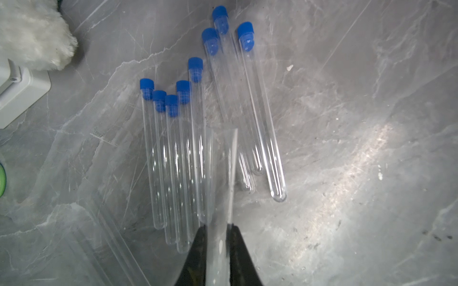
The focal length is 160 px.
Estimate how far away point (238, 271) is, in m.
0.06
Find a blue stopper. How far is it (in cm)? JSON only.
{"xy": [245, 31], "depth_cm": 15.1}
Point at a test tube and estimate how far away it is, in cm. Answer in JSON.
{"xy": [266, 131], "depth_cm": 15.6}
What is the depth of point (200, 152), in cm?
17.3
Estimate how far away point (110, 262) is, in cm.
20.3
